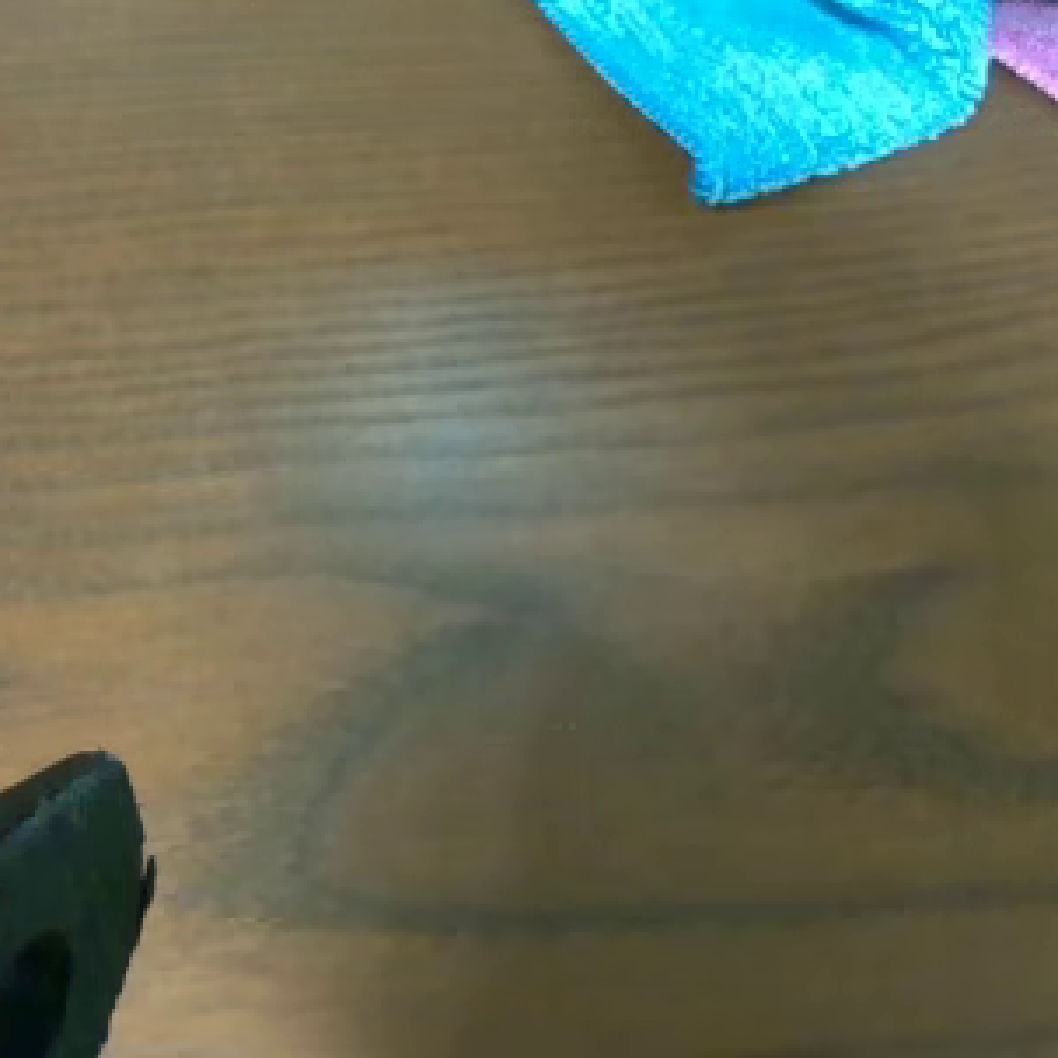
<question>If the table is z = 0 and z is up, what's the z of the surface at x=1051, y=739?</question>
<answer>0mm</answer>
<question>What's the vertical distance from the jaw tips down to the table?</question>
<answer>88mm</answer>
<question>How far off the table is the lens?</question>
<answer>187mm</answer>
